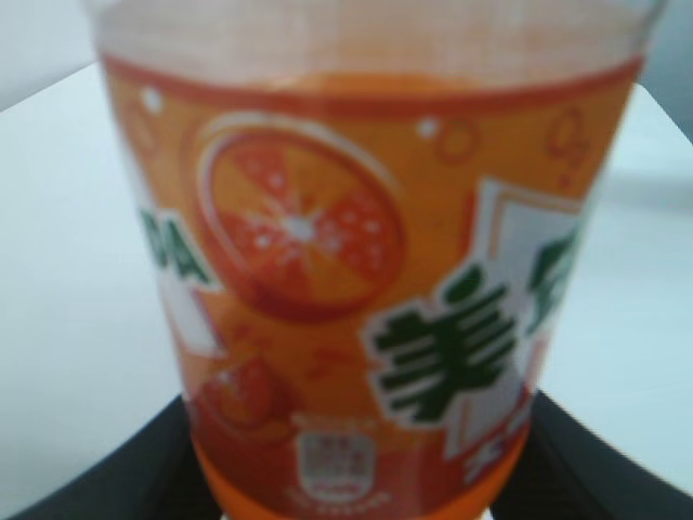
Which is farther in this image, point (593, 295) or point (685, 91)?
point (685, 91)

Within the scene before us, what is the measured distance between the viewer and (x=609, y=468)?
7.6 centimetres

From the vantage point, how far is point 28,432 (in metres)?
0.194

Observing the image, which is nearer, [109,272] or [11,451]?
[11,451]

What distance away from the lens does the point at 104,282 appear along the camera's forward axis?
26.2 cm

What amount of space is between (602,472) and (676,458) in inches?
6.01

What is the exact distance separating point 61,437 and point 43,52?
0.361m

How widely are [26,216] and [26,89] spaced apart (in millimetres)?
194

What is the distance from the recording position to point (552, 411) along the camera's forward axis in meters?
0.093

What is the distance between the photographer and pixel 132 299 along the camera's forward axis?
0.833 ft

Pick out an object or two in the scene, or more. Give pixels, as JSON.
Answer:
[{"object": "label", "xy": [357, 293]}]

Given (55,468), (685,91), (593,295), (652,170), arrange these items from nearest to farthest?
1. (55,468)
2. (593,295)
3. (652,170)
4. (685,91)

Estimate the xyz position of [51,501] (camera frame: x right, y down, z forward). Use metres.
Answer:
(-0.039, 0.034, 0.071)

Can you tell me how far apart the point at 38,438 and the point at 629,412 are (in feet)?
0.730

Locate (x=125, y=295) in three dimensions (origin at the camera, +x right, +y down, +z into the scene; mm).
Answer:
(-106, 25, 256)

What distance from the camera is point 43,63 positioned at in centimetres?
44.0

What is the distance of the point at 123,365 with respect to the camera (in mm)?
222

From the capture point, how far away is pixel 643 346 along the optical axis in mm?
240
